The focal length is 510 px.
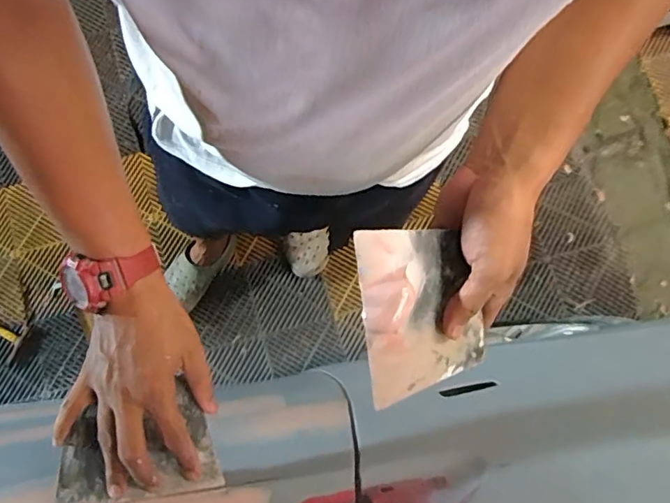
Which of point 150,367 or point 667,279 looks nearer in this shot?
point 150,367

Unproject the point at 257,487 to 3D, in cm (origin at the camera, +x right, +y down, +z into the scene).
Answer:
(-7.2, 21.4, 46.4)

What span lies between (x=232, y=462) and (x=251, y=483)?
1.54 inches

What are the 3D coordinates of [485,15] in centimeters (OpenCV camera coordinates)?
(7.5, -12.0, 27.1)

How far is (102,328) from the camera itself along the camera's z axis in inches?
16.56

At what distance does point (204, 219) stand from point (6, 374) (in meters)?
0.93

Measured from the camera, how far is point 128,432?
15.83 inches

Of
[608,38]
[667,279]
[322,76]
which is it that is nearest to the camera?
[322,76]

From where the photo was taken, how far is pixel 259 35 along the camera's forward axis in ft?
0.98

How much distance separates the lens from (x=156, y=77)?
0.47m

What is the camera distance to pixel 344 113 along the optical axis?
1.146 ft

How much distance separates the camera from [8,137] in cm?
32.3

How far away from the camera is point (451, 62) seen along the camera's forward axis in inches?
12.08

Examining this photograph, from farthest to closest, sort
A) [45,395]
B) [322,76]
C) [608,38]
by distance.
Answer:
[45,395]
[608,38]
[322,76]

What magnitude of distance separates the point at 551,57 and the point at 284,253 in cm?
109.8

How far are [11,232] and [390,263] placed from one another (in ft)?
4.45

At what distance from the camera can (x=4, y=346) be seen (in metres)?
1.30

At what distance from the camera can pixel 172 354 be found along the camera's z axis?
42.5cm

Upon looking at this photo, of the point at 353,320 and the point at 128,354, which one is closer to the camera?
the point at 128,354

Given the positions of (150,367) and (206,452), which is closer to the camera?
(150,367)

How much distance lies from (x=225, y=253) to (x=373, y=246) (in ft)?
3.42

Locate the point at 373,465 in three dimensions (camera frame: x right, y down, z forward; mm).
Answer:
(35, 207, 507)

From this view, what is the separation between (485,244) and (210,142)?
0.24 metres
